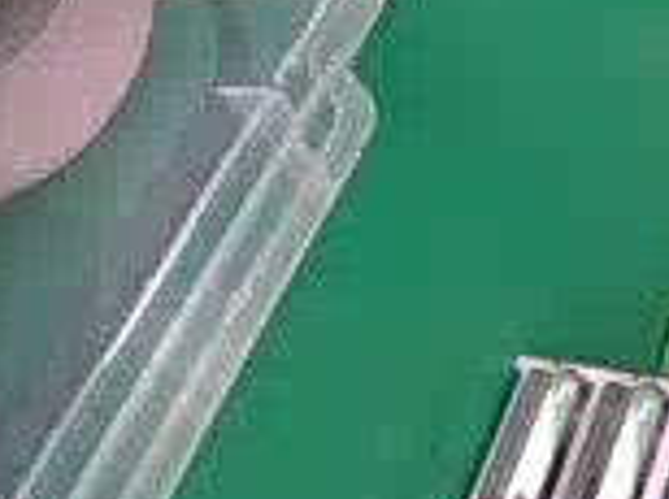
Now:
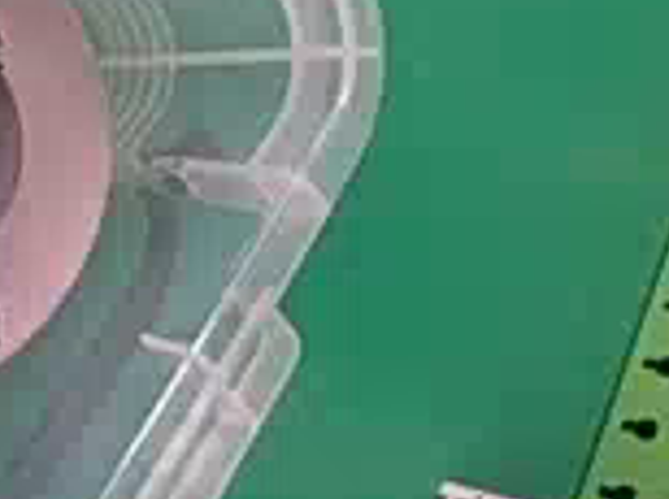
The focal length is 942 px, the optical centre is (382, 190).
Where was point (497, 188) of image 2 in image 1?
[559, 63]
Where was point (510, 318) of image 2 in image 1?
[578, 197]
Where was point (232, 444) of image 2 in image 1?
[308, 213]
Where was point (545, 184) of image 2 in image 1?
[608, 62]
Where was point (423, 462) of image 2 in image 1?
[495, 337]
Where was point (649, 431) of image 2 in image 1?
out of view
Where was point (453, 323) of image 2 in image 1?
[521, 197]
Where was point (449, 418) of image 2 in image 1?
[521, 293]
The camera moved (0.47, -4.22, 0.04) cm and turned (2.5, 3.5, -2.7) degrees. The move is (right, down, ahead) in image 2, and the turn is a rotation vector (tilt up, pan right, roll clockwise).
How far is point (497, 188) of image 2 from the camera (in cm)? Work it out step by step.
In image 1: (559, 63)
Lens distortion: small
Corrected for the turn = (559, 63) rotated by (-2.5, -3.5, 2.7) degrees = (504, 113)
Disparity in y = 113 - 188 = -75 px
Pixels from centre = 113 - 190 = -77 px
Depth = (focal length * move down - pixels from centre * move ahead) / disparity = (942 * (-4.22) - (-77) * 0.04) / (-75) = (-3975.24 - (-3.08)) / (-75) = -3972.16 / (-75) = 53.0 cm
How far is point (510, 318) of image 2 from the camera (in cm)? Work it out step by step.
In image 1: (578, 197)
Lens distortion: small
Corrected for the turn = (578, 197) rotated by (-2.5, -3.5, 2.7) degrees = (517, 246)
Disparity in y = 246 - 318 = -72 px
Pixels from centre = 246 - 190 = 56 px
Depth = (focal length * move down - pixels from centre * move ahead) / disparity = (942 * (-4.22) - 56 * 0.04) / (-72) = (-3975.24 - 2.24) / (-72) = -3977.48 / (-72) = 55.2 cm
